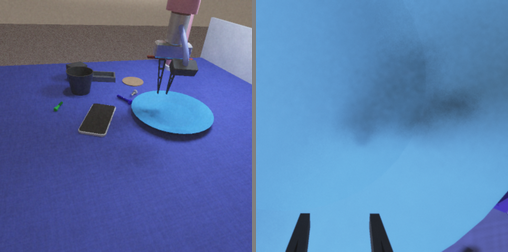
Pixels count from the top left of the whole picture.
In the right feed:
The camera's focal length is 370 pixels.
Which one is more in the foreground, the surface at 300,134 or the surface at 288,0? -> the surface at 288,0
How far is the surface at 433,84 away from the plate located at 329,118? -> 0.054 metres
How far is the surface at 353,86 from the surface at 268,172? -> 0.068 metres
how far apart the surface at 288,0 and the surface at 489,48 -> 0.091 metres
The plate located at 329,118 — depth? -> 0.185 metres
Can you tell how far the surface at 489,48 is from the camera? -> 0.168 metres
Let me know the depth of the surface at 433,84. -> 0.181 metres
Determine the distance from the surface at 433,240 to the surface at 300,134. -> 0.096 metres
